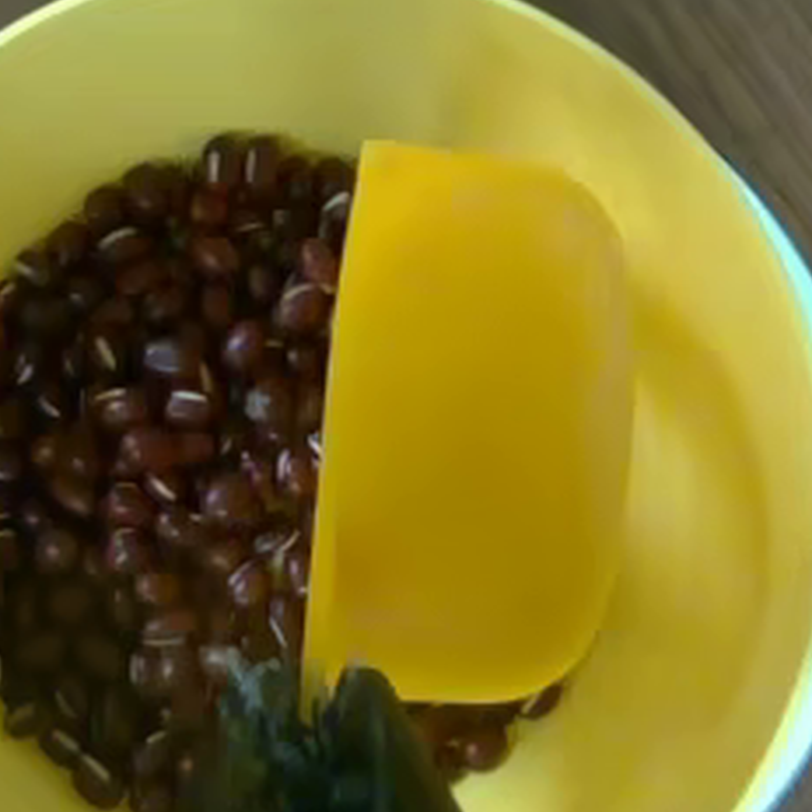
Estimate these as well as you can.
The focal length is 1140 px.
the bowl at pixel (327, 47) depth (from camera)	6 inches
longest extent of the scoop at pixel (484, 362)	2 inches
